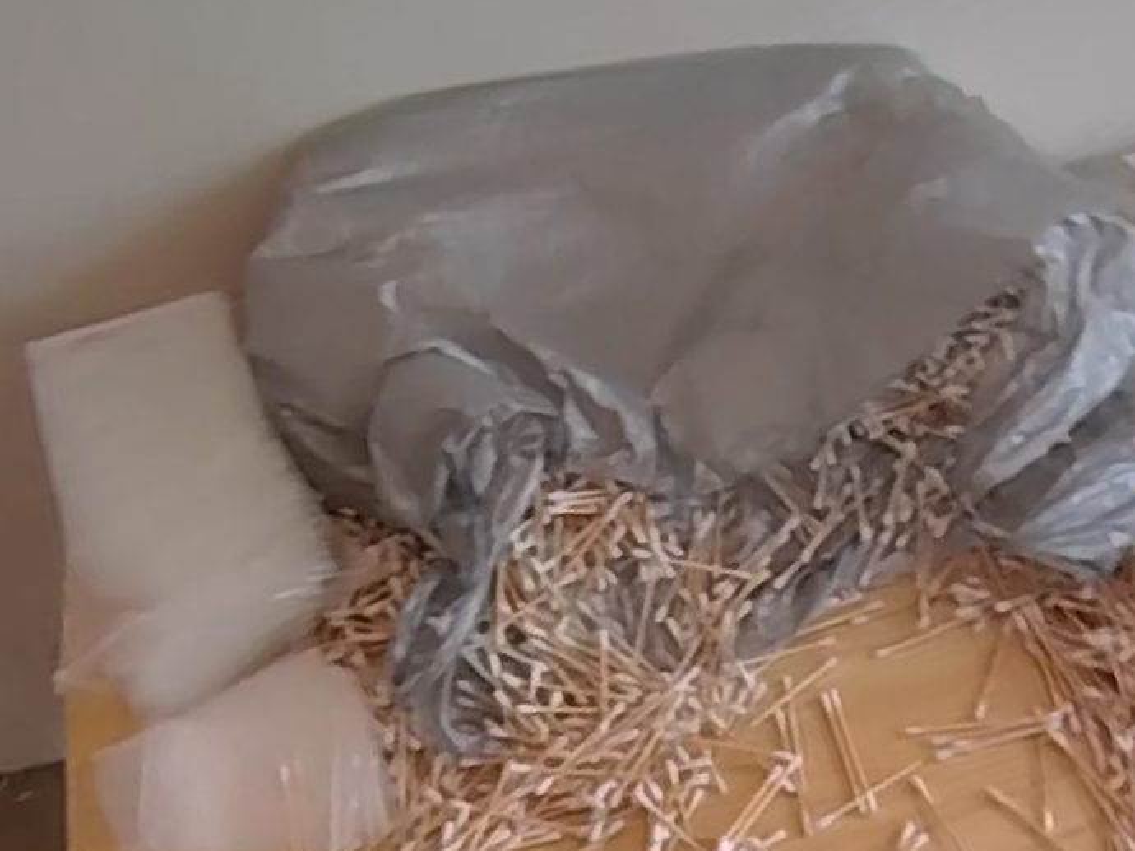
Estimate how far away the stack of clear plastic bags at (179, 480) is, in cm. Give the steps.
Edge pixels: (182, 297), (182, 710)
Actual size ≈ 24.0 cm
Size in the image = 710 - 297 = 413 px
Focal length ≈ 1200 px
Depth = focal length · actual size / size in the image = 1200 · 24.0 / 413 = 69.7 cm
